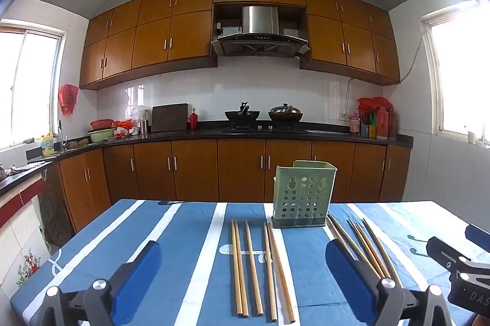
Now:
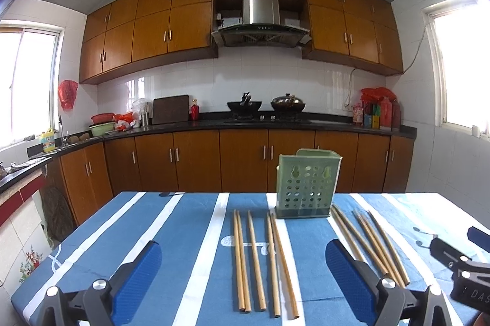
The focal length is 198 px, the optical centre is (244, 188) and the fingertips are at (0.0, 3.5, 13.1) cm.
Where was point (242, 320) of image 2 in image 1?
[241, 324]
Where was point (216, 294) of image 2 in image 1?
[215, 300]
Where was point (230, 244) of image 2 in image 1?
[228, 252]
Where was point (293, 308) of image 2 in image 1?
[289, 313]
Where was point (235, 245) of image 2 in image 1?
[233, 253]
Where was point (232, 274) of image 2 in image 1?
[230, 281]
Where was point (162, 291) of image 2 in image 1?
[162, 294]
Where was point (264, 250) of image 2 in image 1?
[261, 258]
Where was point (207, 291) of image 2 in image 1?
[206, 296]
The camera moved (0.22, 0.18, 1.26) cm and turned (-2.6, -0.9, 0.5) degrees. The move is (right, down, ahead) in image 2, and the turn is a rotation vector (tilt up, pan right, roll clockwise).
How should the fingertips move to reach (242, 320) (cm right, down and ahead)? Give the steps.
Match in image 1: (241, 324)
Lens distortion: too large to triangulate
Depth ≈ 20.1 cm
Right of the camera ≈ -0.3 cm
Down from the camera ≈ 16.0 cm
Offset = (right, down, depth) - fingertips = (-0.3, 16.0, 20.1) - (0.0, 3.5, 13.1) = (-0.3, 12.5, 7.0) cm
Would the fingertips close on that exact spot? no
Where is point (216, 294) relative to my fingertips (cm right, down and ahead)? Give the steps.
Match in image 1: (215, 300)
Lens distortion: too large to triangulate
Depth ≈ 23.9 cm
Right of the camera ≈ -3.8 cm
Down from the camera ≈ 14.5 cm
Offset = (right, down, depth) - fingertips = (-3.8, 14.5, 23.9) - (0.0, 3.5, 13.1) = (-3.8, 11.0, 10.8) cm
Would the fingertips close on that exact spot? no
